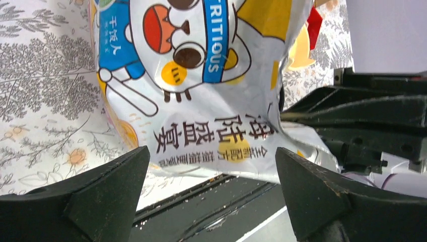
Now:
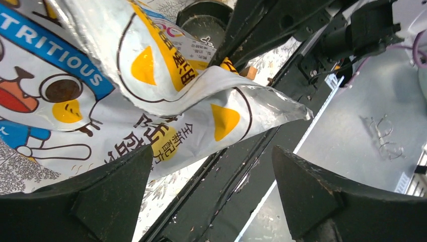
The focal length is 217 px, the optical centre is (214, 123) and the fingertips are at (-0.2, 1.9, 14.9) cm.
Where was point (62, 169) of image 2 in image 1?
[122, 110]
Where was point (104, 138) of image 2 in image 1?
[176, 111]
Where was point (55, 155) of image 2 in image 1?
[125, 95]
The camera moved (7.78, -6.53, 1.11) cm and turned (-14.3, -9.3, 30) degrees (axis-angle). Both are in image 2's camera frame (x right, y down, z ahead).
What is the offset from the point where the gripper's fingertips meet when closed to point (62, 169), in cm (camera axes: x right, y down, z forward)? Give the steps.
In image 1: (122, 110)
Lens distortion: small
Without the rotation = (122, 110) rotated by (14.3, 9.3, -30) degrees = (150, 97)
Shift in x = 150 - 62 = 88 px
Pixels from centre = 150 - 214 = -64 px
Depth = (focal length × move right - pixels from centre × move ahead) / shift = (217 × 7.78 - (-64) × 1.11) / 88 = (1688.26 - (-71.04)) / 88 = 1759.3 / 88 = 20.0 cm
Right of the camera ≈ -14.2 cm
Down from the camera ≈ 4.3 cm
From the fingertips = (right, down, depth) - fingertips = (-14.2, 4.3, 20.0) - (-0.2, 1.9, 14.9) = (-14.0, 2.4, 5.1) cm
If I closed now, would that point be between the fingertips? no
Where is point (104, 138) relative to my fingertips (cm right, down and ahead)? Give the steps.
In image 1: (176, 111)
Lens distortion: small
Without the rotation = (176, 111) rotated by (14.3, 9.3, -30) degrees = (194, 70)
Shift in x = 194 - 104 = 90 px
Pixels from centre = 194 - 214 = -20 px
Depth = (focal length × move right - pixels from centre × move ahead) / shift = (217 × 7.78 - (-20) × 1.11) / 90 = (1688.26 - (-22.2)) / 90 = 1710.46 / 90 = 19.0 cm
Right of the camera = (x - centre x) × depth / focal length = (104 - 214) × 19.0 / 217 = -9.6 cm
Down from the camera = (y - centre y) × depth / focal length = (138 - 123) × 19.0 / 217 = 1.3 cm
From the fingertips = (right, down, depth) - fingertips = (-9.6, 1.3, 19.0) - (-0.2, 1.9, 14.9) = (-9.4, -0.6, 4.1) cm
If I closed now, would that point be between the fingertips? no
